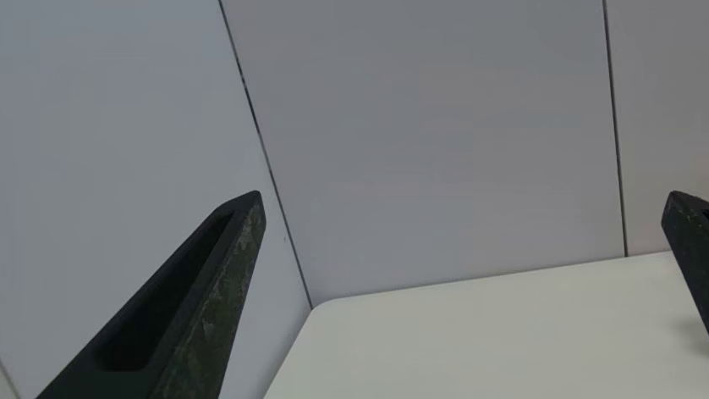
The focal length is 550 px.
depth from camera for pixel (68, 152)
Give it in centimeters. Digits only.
38.5
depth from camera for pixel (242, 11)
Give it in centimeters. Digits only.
61.2
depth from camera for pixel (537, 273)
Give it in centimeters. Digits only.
62.6
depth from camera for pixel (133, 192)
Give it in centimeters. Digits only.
43.9
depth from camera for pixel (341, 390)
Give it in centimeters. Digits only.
51.9
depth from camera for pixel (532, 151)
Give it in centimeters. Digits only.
59.9
